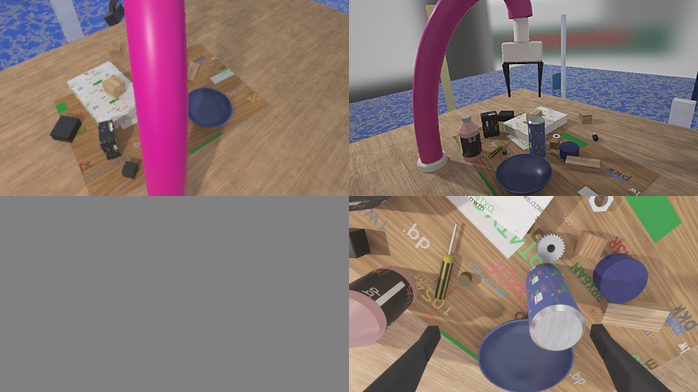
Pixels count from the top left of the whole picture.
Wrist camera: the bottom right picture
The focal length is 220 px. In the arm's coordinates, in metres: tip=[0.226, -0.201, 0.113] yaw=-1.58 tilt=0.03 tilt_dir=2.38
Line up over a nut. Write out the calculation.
Nut: pixel (602, 206)
Spot straight below the gripper: (517, 252)
Offset right in the picture ~ 0.102 m
Offset up in the picture ~ 0.058 m
Picture right, in the arm's axes = (cos(yaw), sin(yaw)) = (cos(-1.58), sin(-1.58)) = (-0.009, -1.000)
Picture up, in the arm's axes = (-sin(yaw), cos(yaw)) = (1.000, -0.009)
Move = offset right * picture right + offset up * picture up = 0.102 * (-0.009, -1.000) + 0.058 * (1.000, -0.009) = (0.057, -0.103) m
New position = tip + move = (0.226, -0.201) + (0.057, -0.103) = (0.283, -0.304) m
Distance to move = sqrt(0.057**2 + (-0.103)**2) = 0.118 m
Already lined up (within 0.02 m)? 0.118 >= 0.02, so no
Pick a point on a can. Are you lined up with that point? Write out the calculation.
Can: pixel (552, 309)
Spot straight below the gripper: (517, 252)
Offset right in the picture ~ 0.032 m
Offset up in the picture ~ -0.019 m
Picture right, in the arm's axes = (cos(yaw), sin(yaw)) = (cos(-1.58), sin(-1.58)) = (-0.009, -1.000)
Picture up, in the arm's axes = (-sin(yaw), cos(yaw)) = (1.000, -0.009)
Move = offset right * picture right + offset up * picture up = 0.032 * (-0.009, -1.000) + (-0.019) * (1.000, -0.009) = (-0.019, -0.032) m
New position = tip + move = (0.226, -0.201) + (-0.019, -0.032) = (0.207, -0.233) m
Distance to move = sqrt((-0.019)**2 + (-0.032)**2) = 0.037 m
Lined up (within 0.02 m)? 0.037 >= 0.02, so no
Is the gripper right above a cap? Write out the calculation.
Cap: pixel (464, 279)
Spot straight below the gripper: (517, 252)
Offset right in the picture ~ -0.074 m
Offset up in the picture ~ -0.035 m
Picture right, in the arm's axes = (cos(yaw), sin(yaw)) = (cos(-1.58), sin(-1.58)) = (-0.009, -1.000)
Picture up, in the arm's axes = (-sin(yaw), cos(yaw)) = (1.000, -0.009)
Move = offset right * picture right + offset up * picture up = -0.074 * (-0.009, -1.000) + (-0.035) * (1.000, -0.009) = (-0.034, 0.074) m
New position = tip + move = (0.226, -0.201) + (-0.034, 0.074) = (0.192, -0.127) m
Distance to move = sqrt((-0.034)**2 + 0.074**2) = 0.081 m
Lined up (within 0.02 m)? 0.081 >= 0.02, so no
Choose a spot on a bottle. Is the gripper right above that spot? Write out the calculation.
Bottle: pixel (364, 309)
Spot straight below the gripper: (517, 252)
Offset right in the picture ~ -0.158 m
Offset up in the picture ~ -0.034 m
Picture right, in the arm's axes = (cos(yaw), sin(yaw)) = (cos(-1.58), sin(-1.58)) = (-0.009, -1.000)
Picture up, in the arm's axes = (-sin(yaw), cos(yaw)) = (1.000, -0.009)
Move = offset right * picture right + offset up * picture up = -0.158 * (-0.009, -1.000) + (-0.034) * (1.000, -0.009) = (-0.033, 0.158) m
New position = tip + move = (0.226, -0.201) + (-0.033, 0.158) = (0.193, -0.043) m
Distance to move = sqrt((-0.033)**2 + 0.158**2) = 0.161 m
Lined up (within 0.02 m)? 0.161 >= 0.02, so no
